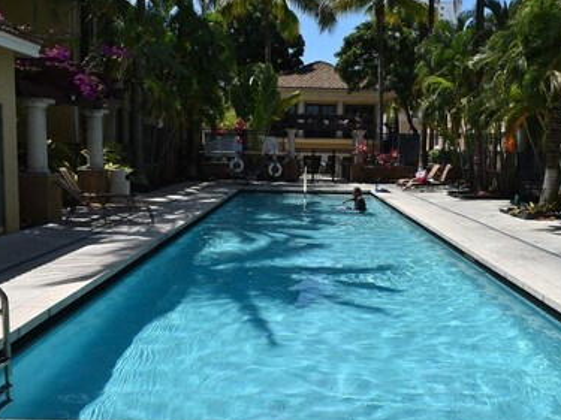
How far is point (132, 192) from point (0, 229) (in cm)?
1055

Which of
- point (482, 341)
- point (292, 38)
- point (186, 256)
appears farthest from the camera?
point (292, 38)

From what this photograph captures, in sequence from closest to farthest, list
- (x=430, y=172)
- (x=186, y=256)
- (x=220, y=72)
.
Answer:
(x=186, y=256) → (x=220, y=72) → (x=430, y=172)

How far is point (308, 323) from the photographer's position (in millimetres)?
8633

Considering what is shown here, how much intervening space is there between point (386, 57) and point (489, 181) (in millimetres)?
20617

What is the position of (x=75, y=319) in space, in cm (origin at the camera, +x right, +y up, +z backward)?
(-225, -120, -796)

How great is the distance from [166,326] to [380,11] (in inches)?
1202

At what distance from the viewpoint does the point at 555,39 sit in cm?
1451

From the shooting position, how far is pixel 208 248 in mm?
13981

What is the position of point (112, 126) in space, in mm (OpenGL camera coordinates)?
(-5626, 2818, -24544)

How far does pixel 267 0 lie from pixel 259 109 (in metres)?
4.85

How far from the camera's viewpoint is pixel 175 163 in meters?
31.8

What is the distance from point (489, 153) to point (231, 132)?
12.3 meters

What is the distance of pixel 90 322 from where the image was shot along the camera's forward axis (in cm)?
807

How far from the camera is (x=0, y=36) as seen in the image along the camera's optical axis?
11.3m

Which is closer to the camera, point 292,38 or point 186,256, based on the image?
point 186,256

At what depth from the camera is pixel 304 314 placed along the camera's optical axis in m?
9.04

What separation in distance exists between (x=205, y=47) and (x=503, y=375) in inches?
820

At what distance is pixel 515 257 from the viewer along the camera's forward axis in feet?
37.0

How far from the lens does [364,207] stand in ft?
69.3

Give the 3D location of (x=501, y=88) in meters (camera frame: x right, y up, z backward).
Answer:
(4.99, 2.74, -17.24)

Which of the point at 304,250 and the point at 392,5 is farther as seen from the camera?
the point at 392,5

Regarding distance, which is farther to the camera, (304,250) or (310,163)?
(310,163)
